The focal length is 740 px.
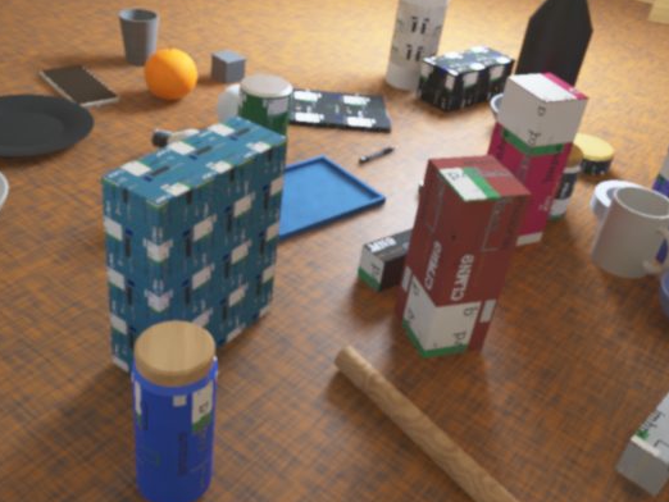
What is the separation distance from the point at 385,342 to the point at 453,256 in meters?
0.140

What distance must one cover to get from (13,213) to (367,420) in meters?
0.509

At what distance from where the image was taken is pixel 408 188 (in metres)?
1.060

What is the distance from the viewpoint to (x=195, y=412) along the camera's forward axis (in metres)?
0.529

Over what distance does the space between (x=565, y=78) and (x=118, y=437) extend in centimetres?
74.5

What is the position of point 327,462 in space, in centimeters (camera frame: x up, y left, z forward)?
(-18.6, 0.6, 64.6)

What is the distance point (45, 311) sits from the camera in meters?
0.755

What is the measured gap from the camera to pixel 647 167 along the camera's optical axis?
1.219 m

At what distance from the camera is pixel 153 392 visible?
0.511 metres

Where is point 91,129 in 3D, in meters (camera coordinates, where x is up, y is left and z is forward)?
(0.175, 0.351, 1.055)

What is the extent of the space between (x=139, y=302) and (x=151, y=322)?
20mm

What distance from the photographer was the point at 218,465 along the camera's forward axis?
2.061 ft

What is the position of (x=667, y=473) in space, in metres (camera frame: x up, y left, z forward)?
(-0.193, -0.288, 0.645)

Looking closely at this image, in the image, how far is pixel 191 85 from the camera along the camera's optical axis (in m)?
1.182

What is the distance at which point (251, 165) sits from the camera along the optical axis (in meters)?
0.652

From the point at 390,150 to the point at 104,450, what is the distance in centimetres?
67.0

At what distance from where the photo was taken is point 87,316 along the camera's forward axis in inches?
29.80

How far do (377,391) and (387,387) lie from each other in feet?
0.034
